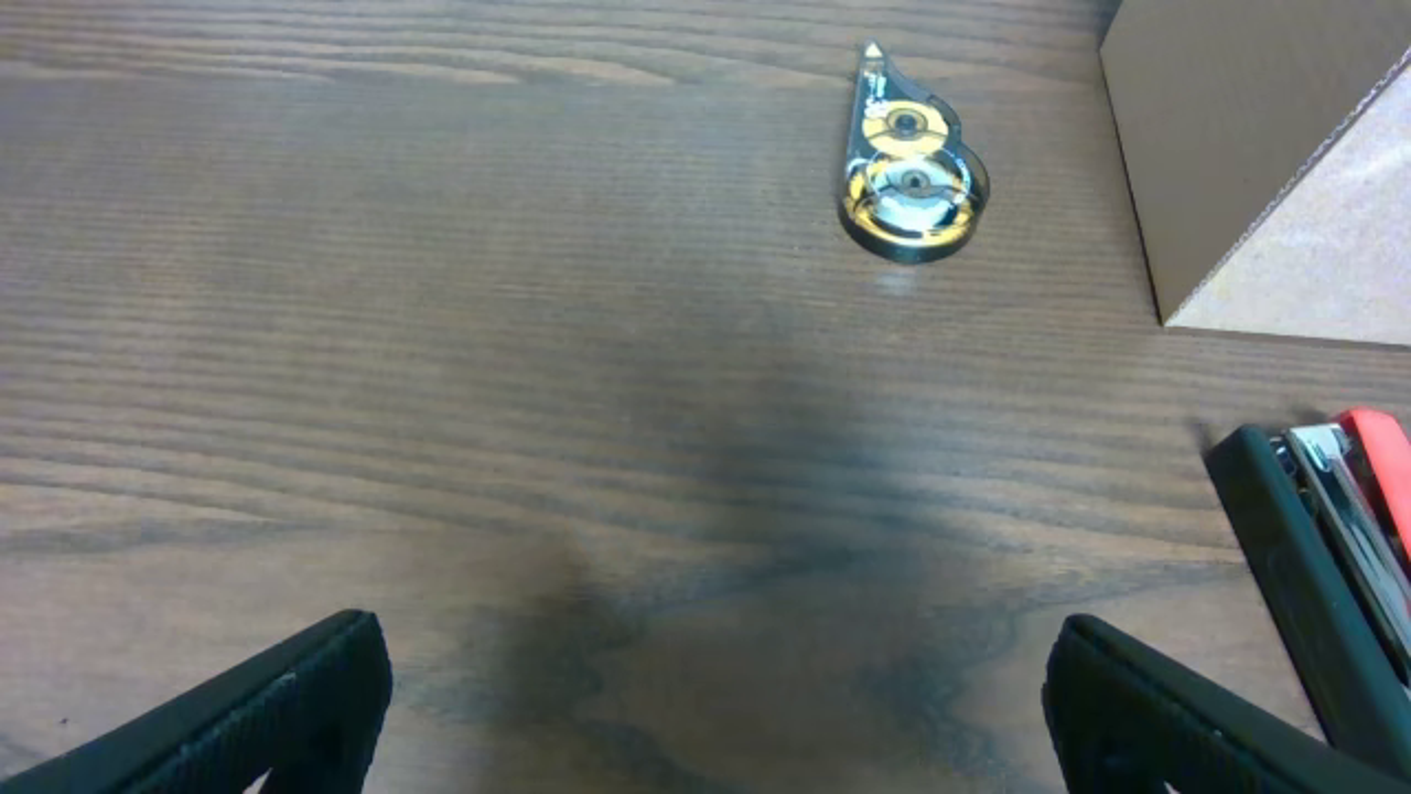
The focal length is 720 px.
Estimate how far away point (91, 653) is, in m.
0.17
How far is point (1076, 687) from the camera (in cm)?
8.8
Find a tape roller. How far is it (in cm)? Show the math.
Pixel: (913, 195)
Edges: (847, 146), (982, 166)
Size in pixels = √((982 − 847)² + (166 − 146)²) = 136 px
Real size ≈ 4.5 cm
Depth = focal length × real size ÷ size in pixels = 720 × 4.5 ÷ 136 = 23.8 cm
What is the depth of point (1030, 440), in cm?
19.9
